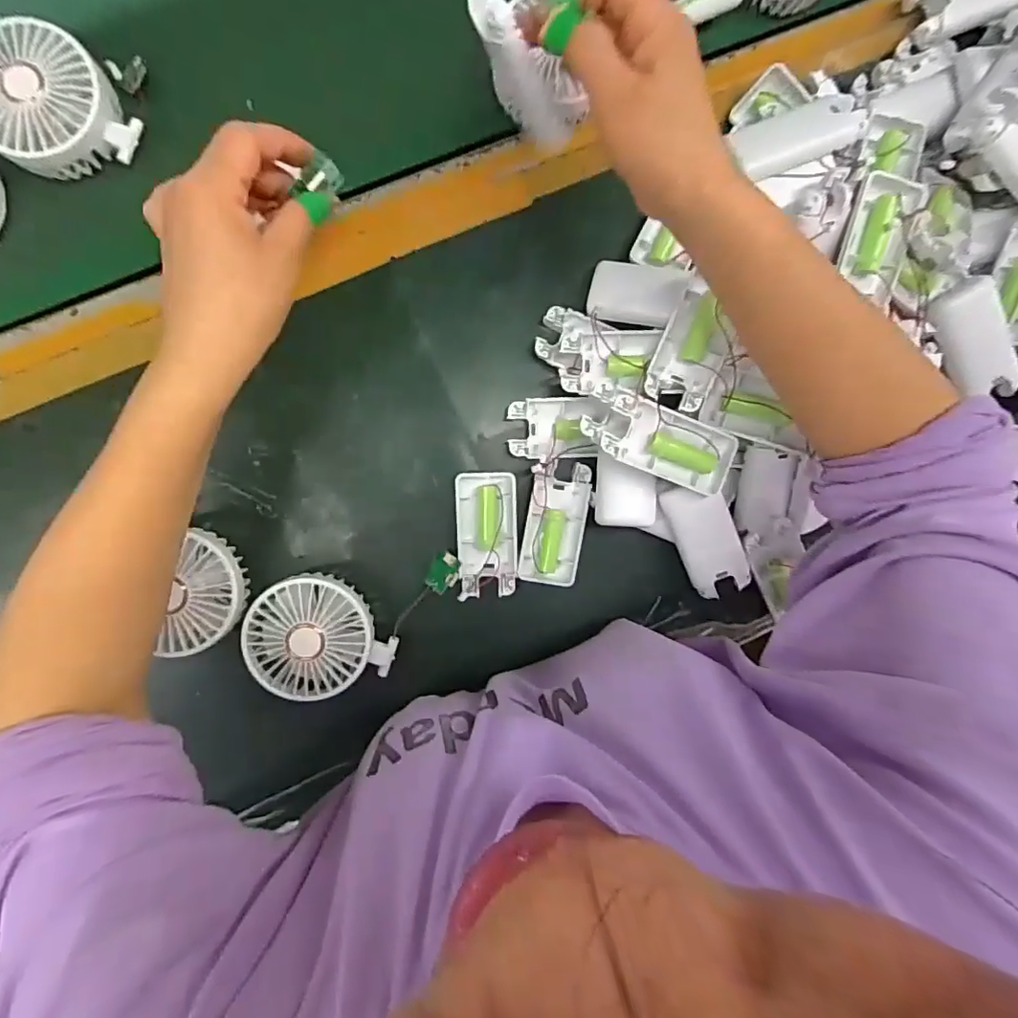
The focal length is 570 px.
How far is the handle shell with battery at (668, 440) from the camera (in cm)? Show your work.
Opposite edges: (582, 416), (727, 477)
Real size ~ 11.2 cm
Apparent size = sqrt((727 - 582)**2 + (477 - 416)**2) = 157 px
Depth = focal length * real size / apparent size = 570 * 11.2 / 157 = 40.7 cm
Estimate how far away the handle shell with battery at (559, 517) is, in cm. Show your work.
Opposite edges: (576, 463), (554, 586)
Real size ~ 9.8 cm
Apparent size = sqrt((576 - 554)**2 + (586 - 463)**2) = 125 px
Depth = focal length * real size / apparent size = 570 * 9.8 / 125 = 44.7 cm
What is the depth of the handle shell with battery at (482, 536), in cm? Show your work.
Opposite edges: (474, 472), (478, 597)
Real size ~ 9.7 cm
Apparent size = sqrt((478 - 474)**2 + (597 - 472)**2) = 125 px
Depth = focal length * real size / apparent size = 570 * 9.7 / 125 = 44.2 cm
